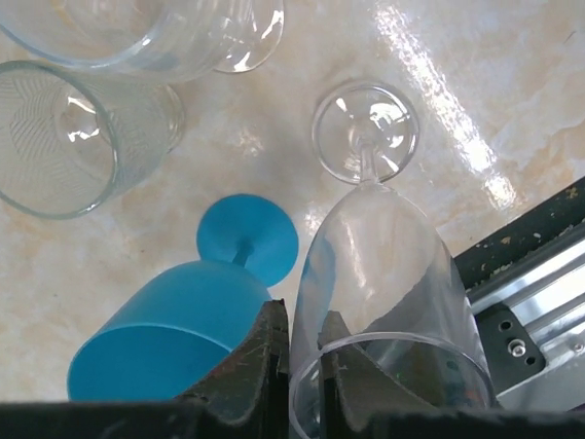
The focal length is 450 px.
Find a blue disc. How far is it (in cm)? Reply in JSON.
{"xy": [246, 231], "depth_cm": 31.9}
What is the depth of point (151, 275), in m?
0.339
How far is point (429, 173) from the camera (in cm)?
30.2
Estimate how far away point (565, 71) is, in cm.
27.4
